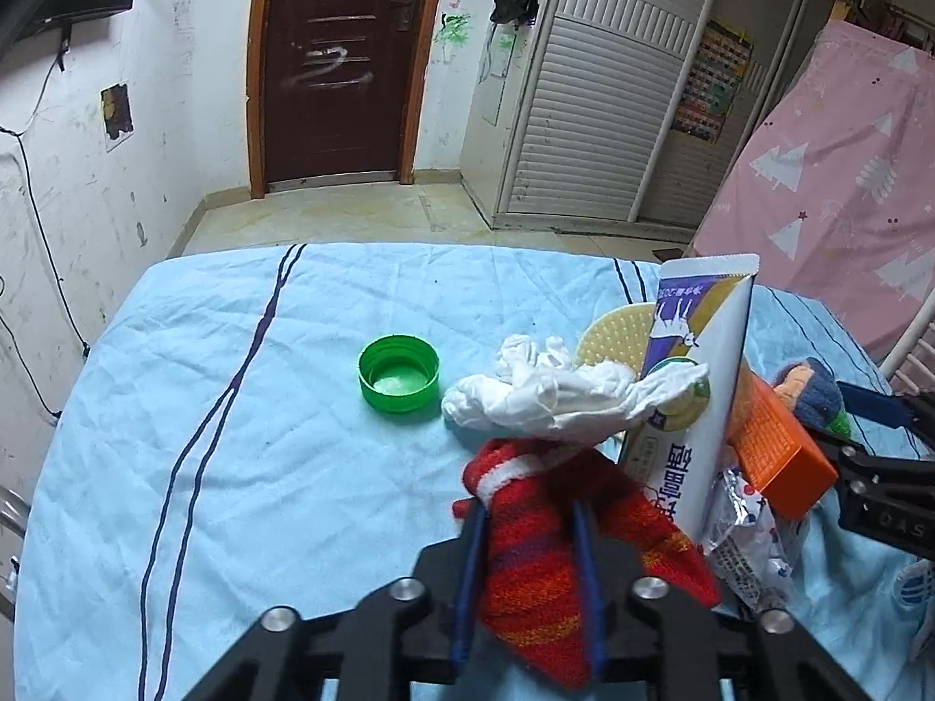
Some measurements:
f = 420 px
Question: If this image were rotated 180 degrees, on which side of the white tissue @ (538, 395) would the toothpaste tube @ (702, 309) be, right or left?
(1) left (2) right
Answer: (1) left

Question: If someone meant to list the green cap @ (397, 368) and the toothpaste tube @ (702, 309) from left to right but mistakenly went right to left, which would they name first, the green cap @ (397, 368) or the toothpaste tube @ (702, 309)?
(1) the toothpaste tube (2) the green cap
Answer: (1) the toothpaste tube

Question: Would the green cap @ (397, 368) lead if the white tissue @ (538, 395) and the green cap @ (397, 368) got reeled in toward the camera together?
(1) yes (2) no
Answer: (2) no

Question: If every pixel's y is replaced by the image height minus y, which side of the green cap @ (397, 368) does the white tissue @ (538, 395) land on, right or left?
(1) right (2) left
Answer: (1) right

